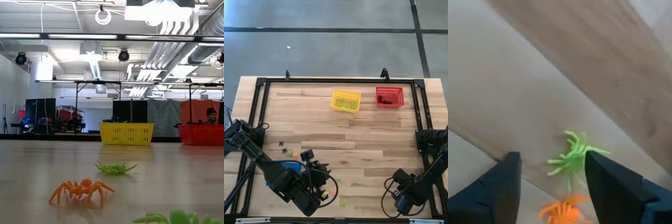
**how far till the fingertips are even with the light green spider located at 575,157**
0.007 m.

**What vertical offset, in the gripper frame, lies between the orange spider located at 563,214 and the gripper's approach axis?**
0.039 m down.

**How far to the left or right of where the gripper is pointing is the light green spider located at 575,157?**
0.010 m to the right.

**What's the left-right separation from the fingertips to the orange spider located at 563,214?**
0.005 m to the right.

